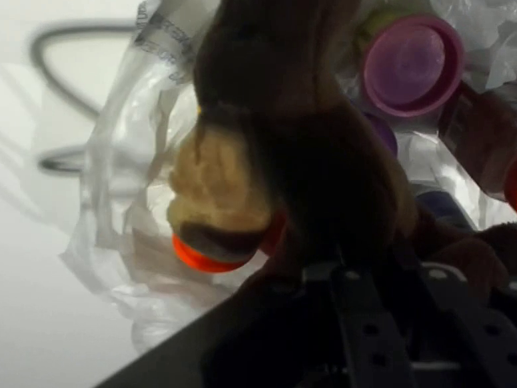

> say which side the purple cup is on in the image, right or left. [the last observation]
right
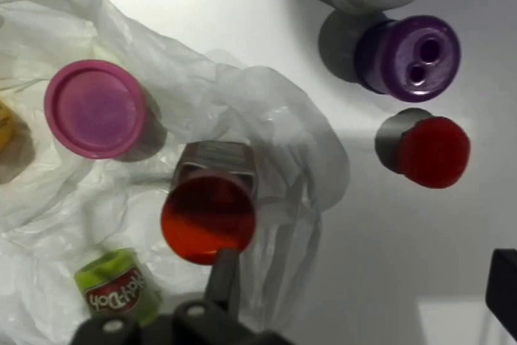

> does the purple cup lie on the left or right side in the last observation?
right
